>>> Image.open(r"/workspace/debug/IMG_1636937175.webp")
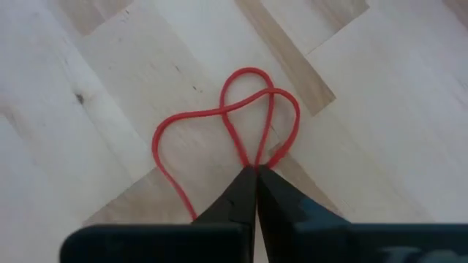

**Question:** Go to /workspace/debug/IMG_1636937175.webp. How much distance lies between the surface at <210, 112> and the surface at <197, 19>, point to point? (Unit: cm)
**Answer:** 4.7 centimetres

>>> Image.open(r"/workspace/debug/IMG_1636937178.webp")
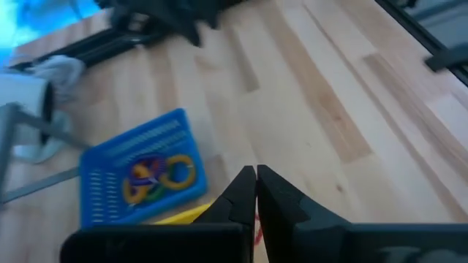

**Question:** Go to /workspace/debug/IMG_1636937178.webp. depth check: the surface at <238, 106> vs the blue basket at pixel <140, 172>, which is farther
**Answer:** the surface at <238, 106>

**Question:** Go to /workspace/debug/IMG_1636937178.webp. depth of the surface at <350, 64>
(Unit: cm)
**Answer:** 34.7 centimetres

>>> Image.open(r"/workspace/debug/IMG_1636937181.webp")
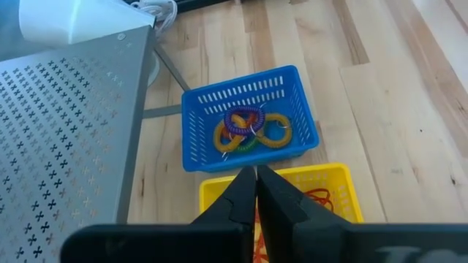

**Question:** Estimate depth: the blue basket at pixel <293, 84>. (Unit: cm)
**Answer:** 30.5 centimetres

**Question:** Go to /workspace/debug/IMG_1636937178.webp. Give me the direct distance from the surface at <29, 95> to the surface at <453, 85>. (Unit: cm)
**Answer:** 56.9 centimetres

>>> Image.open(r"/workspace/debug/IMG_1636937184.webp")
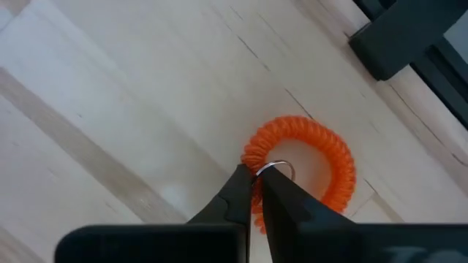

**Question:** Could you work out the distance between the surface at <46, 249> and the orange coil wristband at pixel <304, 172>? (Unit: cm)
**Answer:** 11.5 centimetres

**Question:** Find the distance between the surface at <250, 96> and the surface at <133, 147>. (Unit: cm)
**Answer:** 5.4 centimetres

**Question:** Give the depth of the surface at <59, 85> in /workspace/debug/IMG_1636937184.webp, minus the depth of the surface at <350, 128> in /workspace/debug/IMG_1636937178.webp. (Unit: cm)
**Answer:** -20.9 centimetres

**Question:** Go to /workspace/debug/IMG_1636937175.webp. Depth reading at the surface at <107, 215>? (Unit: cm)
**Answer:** 11.0 centimetres

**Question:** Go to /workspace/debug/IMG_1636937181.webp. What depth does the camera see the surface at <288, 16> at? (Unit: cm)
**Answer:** 41.7 centimetres

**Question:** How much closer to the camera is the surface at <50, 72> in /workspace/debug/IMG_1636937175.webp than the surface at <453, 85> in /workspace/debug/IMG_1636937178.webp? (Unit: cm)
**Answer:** 18.2 centimetres

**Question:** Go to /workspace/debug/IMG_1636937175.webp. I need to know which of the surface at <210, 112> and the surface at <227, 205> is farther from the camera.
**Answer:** the surface at <210, 112>

